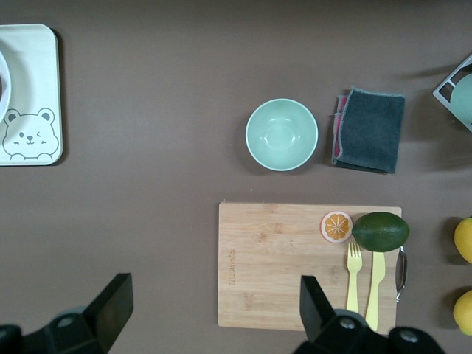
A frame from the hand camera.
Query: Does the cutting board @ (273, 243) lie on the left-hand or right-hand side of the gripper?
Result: The answer is right.
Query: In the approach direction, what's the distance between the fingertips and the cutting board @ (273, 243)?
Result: Roughly 351 millimeters.
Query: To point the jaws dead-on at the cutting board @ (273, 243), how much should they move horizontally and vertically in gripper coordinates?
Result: Go 79 millimeters to the right and 102 millimeters down.
